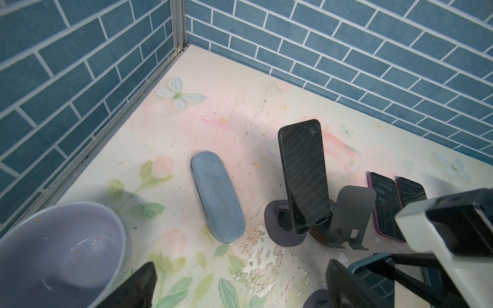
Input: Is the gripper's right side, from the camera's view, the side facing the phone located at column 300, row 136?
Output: yes
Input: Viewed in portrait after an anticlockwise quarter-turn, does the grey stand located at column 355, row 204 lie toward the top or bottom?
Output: top
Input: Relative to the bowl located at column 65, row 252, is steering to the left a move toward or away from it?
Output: toward
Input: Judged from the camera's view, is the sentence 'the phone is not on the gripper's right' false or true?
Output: false
